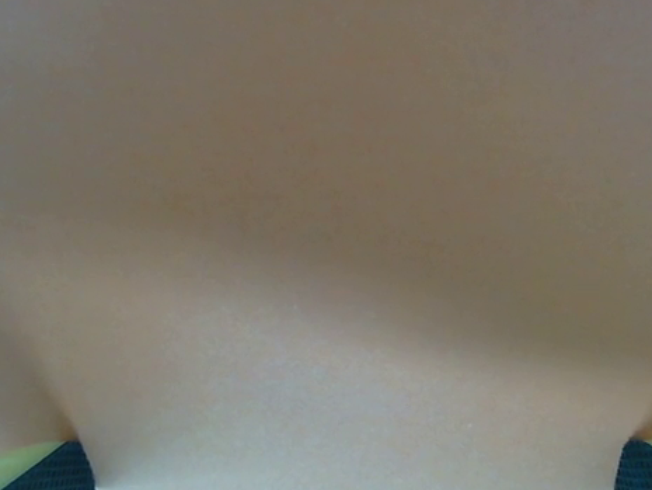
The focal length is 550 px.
Depth reading at the surface at <438, 452>? (Unit: m) Return JSON.
=> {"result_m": 0.087}
So how far away from us is the surface at <34, 287> in this picture? (Unit: m) Return JSON.
=> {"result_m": 0.074}
The surface at <537, 310> closer than 0.053 m to the lens? Return JSON.
=> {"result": false}
How much distance separates the camera from the surface at <515, 207>? (Unit: m) Return JSON.
=> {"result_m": 0.065}
